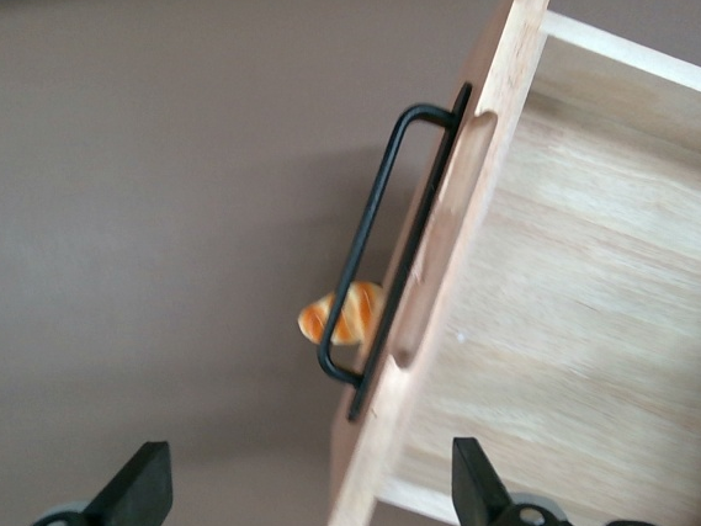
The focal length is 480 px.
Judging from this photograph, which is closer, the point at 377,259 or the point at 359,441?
the point at 359,441

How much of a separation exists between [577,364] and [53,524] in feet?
1.067

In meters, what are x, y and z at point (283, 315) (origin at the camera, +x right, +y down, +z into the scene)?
(-0.074, 0.059, 0.527)

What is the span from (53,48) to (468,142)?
506mm

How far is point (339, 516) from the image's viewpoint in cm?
22.7

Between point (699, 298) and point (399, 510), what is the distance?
0.368 metres

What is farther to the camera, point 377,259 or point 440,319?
point 377,259

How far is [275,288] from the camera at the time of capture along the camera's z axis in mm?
527

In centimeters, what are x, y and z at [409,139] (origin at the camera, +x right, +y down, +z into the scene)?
(6.6, -13.8, 53.9)

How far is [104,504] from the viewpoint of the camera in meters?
0.109

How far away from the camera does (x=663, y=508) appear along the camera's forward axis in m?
0.337

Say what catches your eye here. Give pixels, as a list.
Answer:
- handle [365,251]

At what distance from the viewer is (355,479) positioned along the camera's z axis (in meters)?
0.227

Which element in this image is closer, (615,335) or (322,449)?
(615,335)

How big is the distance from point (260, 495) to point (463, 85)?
0.464 m

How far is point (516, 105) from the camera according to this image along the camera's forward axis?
0.238 metres

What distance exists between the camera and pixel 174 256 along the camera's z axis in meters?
0.522

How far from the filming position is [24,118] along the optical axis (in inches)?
20.40
